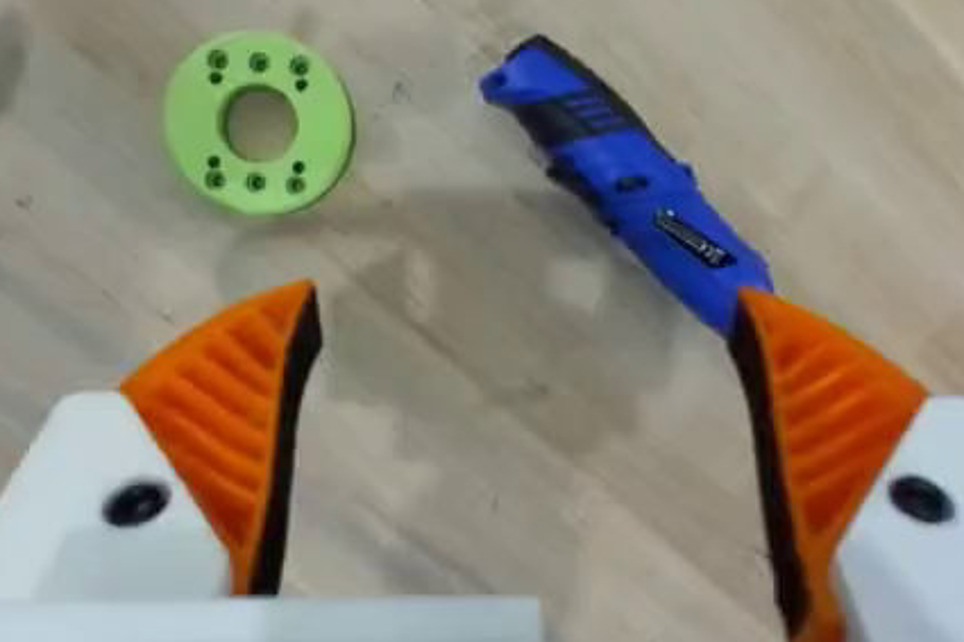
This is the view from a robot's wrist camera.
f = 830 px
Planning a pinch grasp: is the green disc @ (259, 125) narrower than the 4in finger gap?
Yep
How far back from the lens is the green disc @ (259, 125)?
41.9cm
